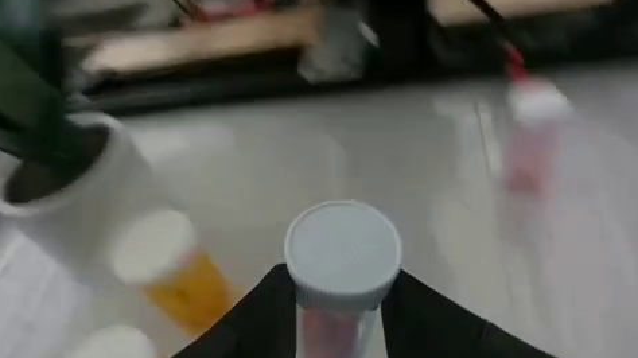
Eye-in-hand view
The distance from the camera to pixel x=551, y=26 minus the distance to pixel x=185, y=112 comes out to -7.4 cm.
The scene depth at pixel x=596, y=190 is 26.0 cm.
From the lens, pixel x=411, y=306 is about 8.2 cm away.
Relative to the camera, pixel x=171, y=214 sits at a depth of 22.4 cm.
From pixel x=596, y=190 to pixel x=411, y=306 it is 22.9 cm.
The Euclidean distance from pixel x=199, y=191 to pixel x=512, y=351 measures 29.9 cm.
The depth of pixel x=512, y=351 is 6.4 cm.
